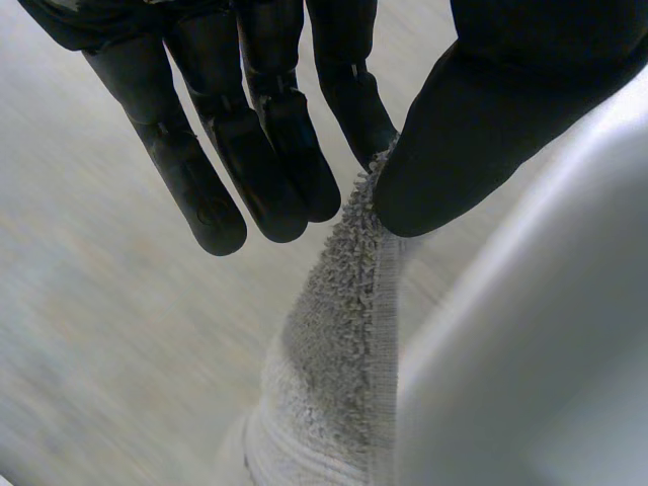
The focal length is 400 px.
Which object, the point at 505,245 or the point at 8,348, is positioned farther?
the point at 505,245

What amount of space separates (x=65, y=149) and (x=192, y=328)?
32.2 cm

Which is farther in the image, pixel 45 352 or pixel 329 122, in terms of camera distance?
pixel 329 122

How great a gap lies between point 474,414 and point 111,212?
547mm

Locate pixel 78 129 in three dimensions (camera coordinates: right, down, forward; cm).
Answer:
(-36.4, -17.4, 58.2)

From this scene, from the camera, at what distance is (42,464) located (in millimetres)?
514

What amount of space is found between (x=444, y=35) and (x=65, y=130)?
2.123 ft

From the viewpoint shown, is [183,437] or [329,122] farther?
[329,122]

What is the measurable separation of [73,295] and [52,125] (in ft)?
0.83

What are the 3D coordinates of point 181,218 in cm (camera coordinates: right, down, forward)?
(-21.3, -4.2, 58.9)

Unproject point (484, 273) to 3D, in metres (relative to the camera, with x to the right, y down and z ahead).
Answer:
(0.262, 0.045, 0.651)

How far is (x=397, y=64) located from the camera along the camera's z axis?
2.253ft

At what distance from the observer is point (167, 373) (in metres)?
0.55

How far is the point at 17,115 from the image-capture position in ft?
1.87

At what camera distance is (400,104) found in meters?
0.68

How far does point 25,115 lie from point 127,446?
19.31 inches

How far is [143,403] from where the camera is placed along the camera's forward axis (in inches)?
21.41

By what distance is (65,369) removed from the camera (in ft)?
1.75

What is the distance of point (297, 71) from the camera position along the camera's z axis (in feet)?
2.15

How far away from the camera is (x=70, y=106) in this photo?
0.58 metres

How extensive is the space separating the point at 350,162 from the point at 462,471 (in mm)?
452
